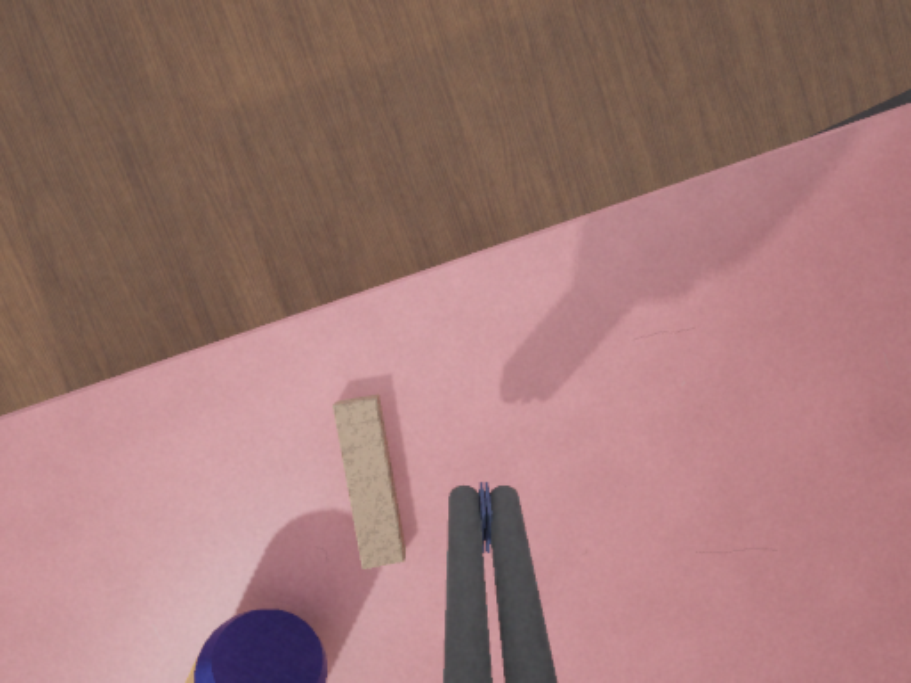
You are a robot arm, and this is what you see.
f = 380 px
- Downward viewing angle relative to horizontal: 84°
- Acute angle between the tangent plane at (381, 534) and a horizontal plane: 0°
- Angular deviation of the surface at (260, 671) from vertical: 0°
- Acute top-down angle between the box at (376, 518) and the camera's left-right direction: 81°
